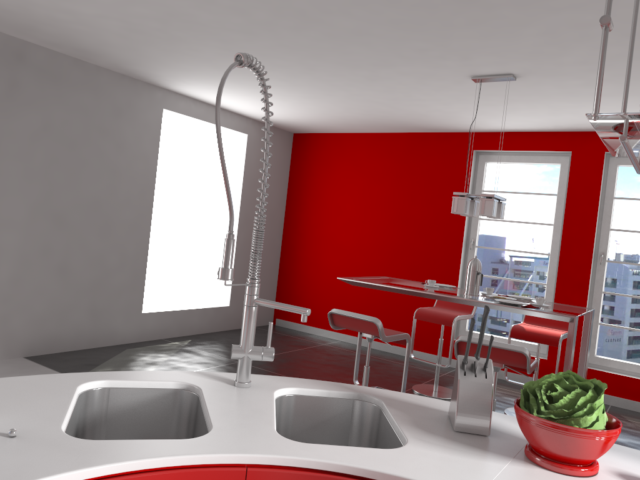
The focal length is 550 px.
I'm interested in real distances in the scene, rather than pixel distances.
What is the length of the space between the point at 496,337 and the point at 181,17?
175 inches

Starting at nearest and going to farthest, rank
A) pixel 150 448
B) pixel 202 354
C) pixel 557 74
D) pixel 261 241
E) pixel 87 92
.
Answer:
pixel 150 448 < pixel 261 241 < pixel 557 74 < pixel 87 92 < pixel 202 354

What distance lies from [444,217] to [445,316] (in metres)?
1.72

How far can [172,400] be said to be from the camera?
1.57 m

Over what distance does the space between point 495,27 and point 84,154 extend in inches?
143

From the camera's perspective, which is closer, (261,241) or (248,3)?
(261,241)

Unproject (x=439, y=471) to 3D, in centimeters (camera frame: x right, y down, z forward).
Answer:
(25, 48, 115)

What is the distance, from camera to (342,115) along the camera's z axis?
5.97m

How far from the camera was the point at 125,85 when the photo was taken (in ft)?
17.2

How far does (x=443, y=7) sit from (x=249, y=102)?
10.6 feet

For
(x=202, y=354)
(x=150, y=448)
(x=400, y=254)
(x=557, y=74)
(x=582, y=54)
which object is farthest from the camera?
(x=400, y=254)

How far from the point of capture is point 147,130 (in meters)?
5.50

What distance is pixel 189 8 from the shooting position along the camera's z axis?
3366mm

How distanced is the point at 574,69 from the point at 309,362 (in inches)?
140

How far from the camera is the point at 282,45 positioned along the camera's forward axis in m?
3.87

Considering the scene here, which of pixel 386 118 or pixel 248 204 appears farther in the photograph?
pixel 248 204

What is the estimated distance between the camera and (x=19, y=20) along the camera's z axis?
395 cm

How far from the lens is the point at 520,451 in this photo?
1322 millimetres

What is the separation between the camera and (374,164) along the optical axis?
22.2 feet

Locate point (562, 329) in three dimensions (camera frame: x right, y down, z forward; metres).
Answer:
(2.01, 0.74, 4.60)

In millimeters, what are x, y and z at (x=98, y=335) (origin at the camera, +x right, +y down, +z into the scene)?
(-2112, 914, 5283)

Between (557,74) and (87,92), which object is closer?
(557,74)

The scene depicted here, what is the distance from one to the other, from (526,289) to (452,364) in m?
1.14
